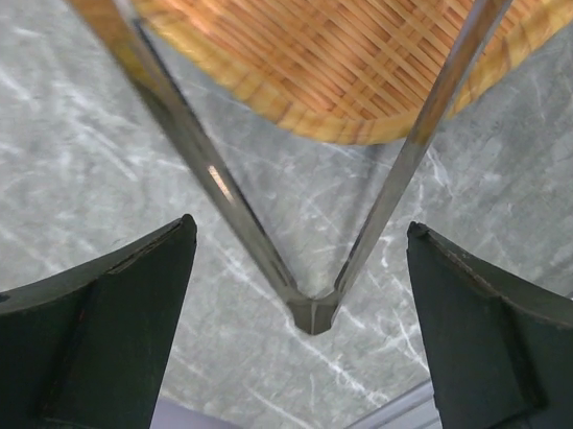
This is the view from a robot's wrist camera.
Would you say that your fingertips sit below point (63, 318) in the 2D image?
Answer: No.
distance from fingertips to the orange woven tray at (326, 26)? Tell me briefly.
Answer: The distance separating the orange woven tray at (326, 26) from the fingertips is 76 mm.
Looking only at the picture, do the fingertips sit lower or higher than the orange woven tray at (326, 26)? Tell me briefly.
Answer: In the picture, the fingertips appear lower than the orange woven tray at (326, 26).
